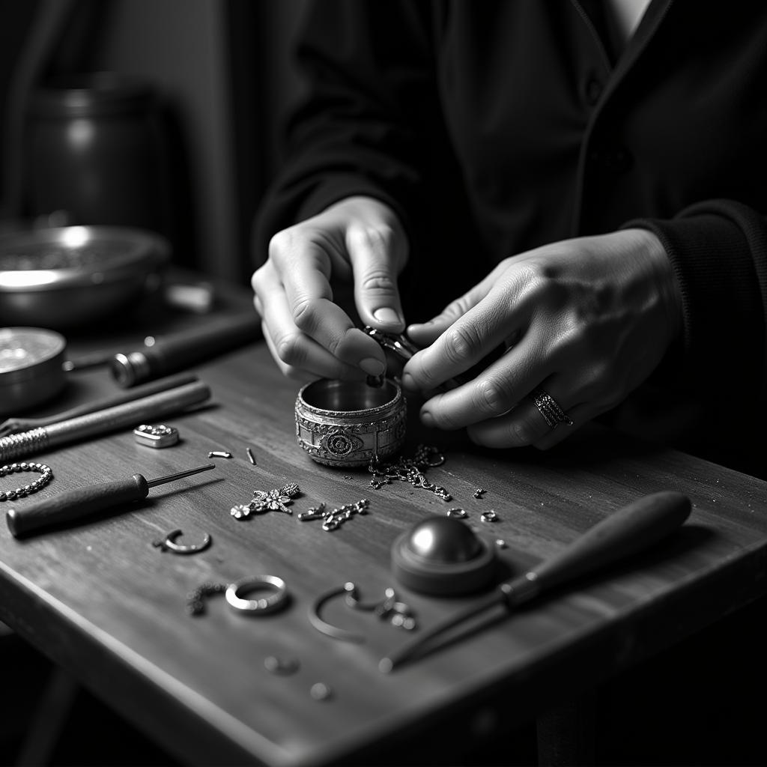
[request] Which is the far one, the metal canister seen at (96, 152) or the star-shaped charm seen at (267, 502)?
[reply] the metal canister
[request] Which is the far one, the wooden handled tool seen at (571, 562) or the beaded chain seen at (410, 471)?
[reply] the beaded chain
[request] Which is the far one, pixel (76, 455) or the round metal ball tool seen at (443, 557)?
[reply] pixel (76, 455)
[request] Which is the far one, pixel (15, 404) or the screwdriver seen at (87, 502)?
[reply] pixel (15, 404)
